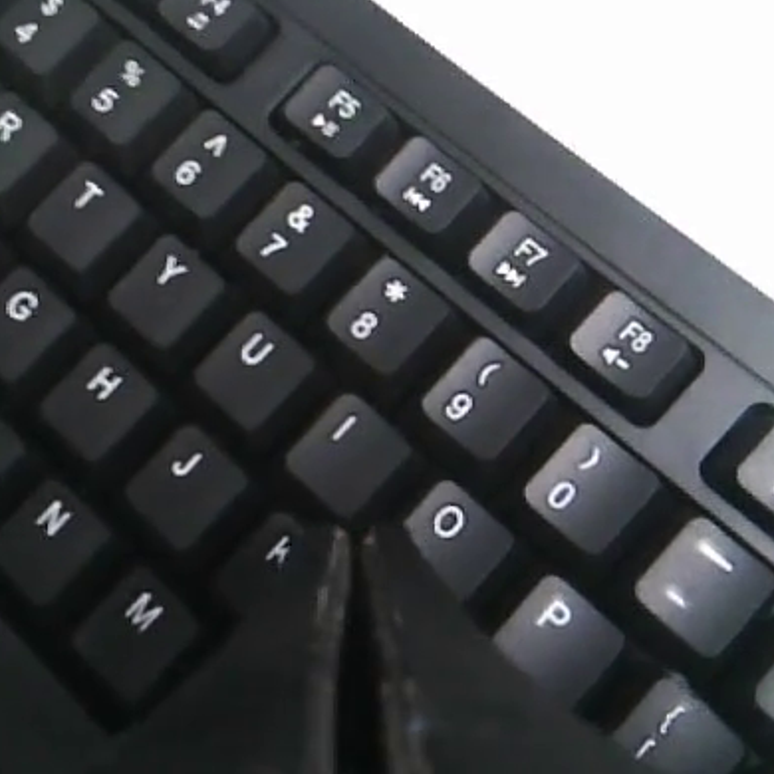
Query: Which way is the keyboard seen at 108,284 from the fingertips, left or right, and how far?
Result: It's 0.037 m to the left.
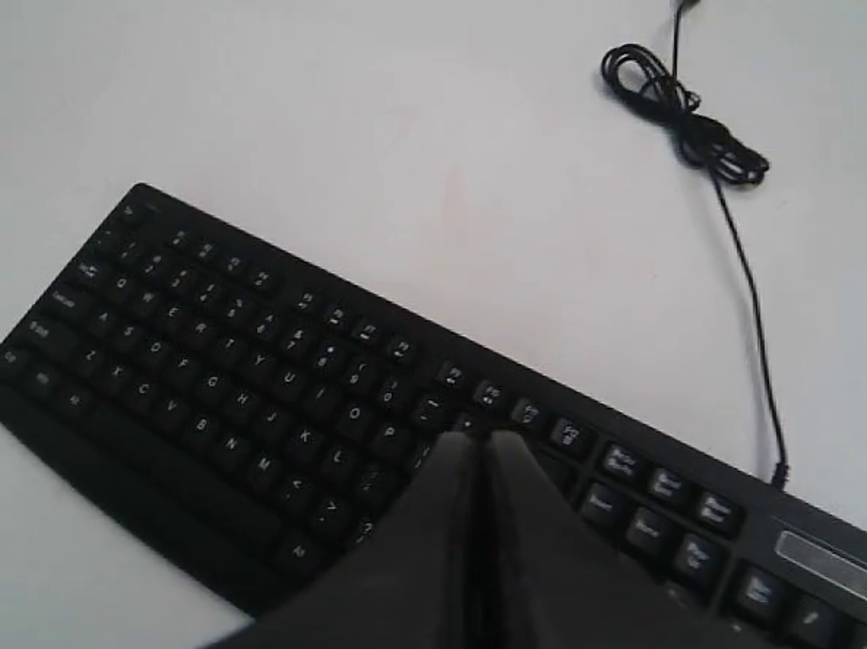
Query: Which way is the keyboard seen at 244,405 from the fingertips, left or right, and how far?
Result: It's 0.101 m to the left.
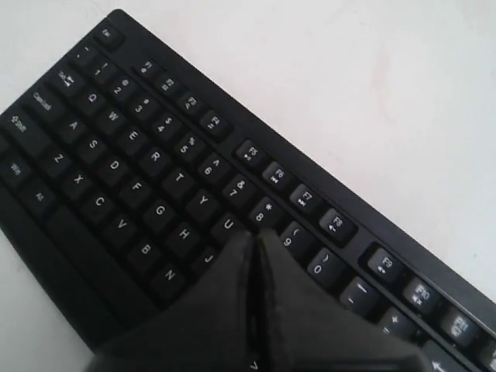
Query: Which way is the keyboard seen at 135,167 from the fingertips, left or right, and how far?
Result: It's 0.063 m to the left.
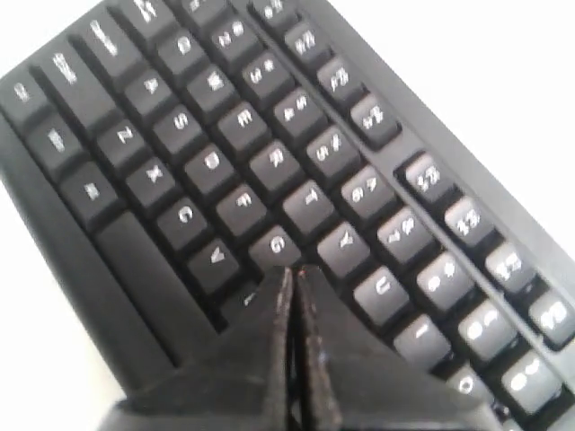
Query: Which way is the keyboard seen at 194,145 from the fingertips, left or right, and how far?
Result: It's 0.035 m to the left.
